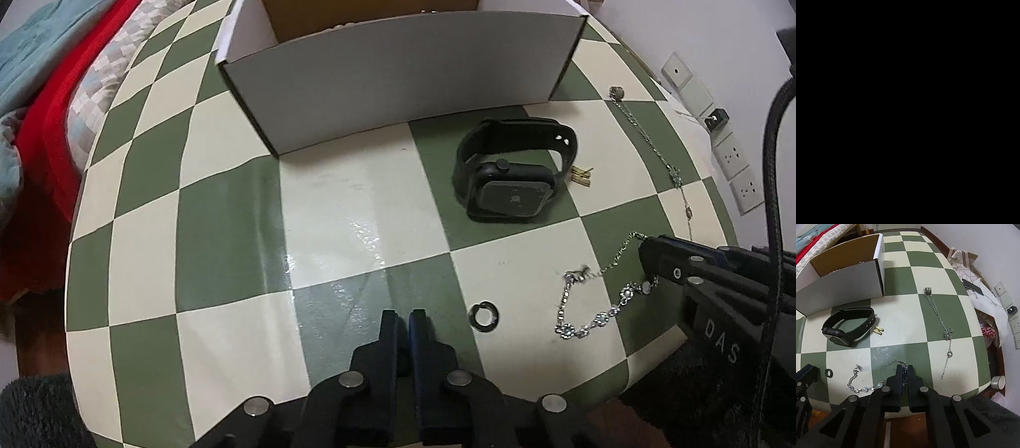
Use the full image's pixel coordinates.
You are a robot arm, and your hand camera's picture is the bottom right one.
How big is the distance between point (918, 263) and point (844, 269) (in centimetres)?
16.3

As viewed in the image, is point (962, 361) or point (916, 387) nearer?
point (916, 387)

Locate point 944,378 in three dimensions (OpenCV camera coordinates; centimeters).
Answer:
(4.9, 5.7, 12.7)

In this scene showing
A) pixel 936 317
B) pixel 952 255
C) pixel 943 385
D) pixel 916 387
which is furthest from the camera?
pixel 952 255

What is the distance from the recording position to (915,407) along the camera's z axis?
0.063 metres

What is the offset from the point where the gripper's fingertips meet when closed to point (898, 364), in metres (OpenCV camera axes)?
(-0.008, -0.007, 0.003)

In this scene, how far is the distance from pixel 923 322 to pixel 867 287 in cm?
9.5

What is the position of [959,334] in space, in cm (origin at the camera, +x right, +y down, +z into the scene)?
(7.8, -0.3, 14.8)

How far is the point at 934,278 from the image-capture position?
18.1 centimetres

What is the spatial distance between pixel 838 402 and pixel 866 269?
183mm

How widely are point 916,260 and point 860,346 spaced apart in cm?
21.7

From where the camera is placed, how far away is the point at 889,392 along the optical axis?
7.3cm

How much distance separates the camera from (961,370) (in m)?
0.132

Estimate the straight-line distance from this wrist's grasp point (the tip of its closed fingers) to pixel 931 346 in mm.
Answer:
47

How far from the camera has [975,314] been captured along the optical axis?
163mm

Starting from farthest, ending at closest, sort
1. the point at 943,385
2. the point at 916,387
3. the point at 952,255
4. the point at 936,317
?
the point at 952,255 → the point at 936,317 → the point at 943,385 → the point at 916,387

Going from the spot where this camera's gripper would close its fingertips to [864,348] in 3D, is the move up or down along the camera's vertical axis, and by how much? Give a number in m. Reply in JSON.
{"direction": "up", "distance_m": 0.027}

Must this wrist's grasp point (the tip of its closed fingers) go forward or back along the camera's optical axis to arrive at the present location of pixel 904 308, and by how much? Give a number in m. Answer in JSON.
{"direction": "forward", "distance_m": 0.028}

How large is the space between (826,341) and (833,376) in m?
0.058

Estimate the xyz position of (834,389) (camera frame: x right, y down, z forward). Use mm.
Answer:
(-106, 76, 112)

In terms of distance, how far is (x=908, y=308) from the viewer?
0.156m

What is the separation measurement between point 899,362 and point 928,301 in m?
0.103

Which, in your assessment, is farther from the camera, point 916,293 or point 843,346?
point 916,293

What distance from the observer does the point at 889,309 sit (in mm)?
154

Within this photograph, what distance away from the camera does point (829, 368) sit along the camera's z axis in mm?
120

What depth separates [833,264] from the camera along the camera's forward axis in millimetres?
157

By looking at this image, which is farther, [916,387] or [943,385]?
[943,385]
